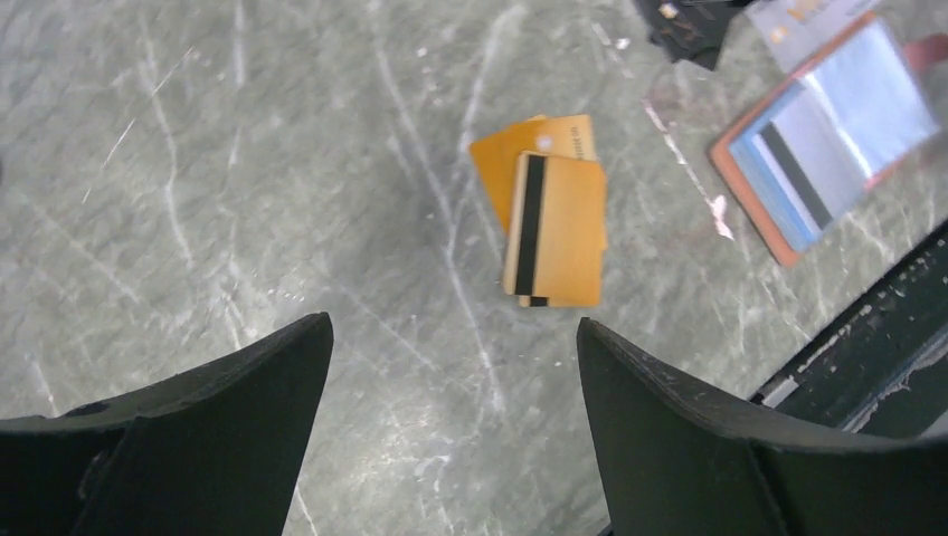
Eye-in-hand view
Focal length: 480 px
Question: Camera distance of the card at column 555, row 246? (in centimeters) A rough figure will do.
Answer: Somewhere near 30 centimeters.

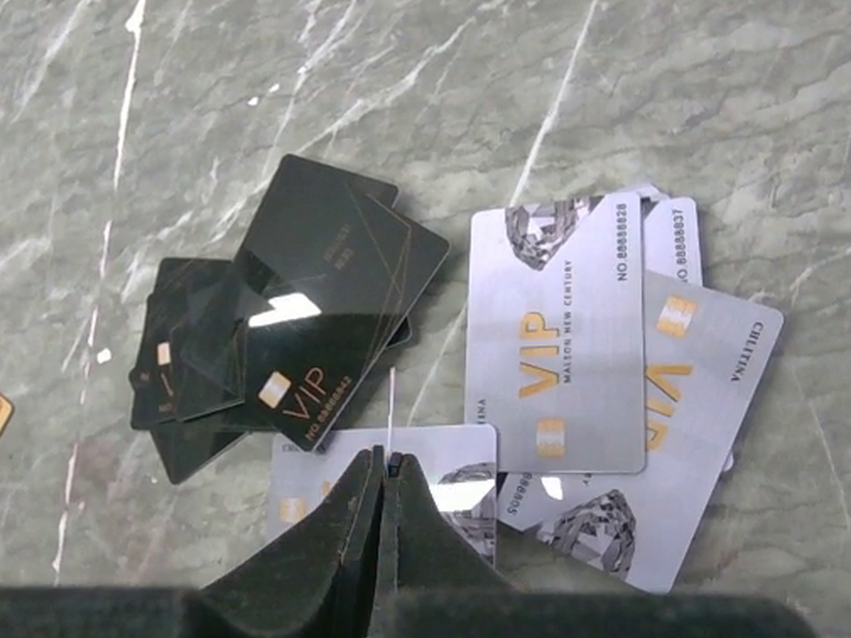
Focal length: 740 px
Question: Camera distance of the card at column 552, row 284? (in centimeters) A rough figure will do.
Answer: Somewhere near 23 centimeters.

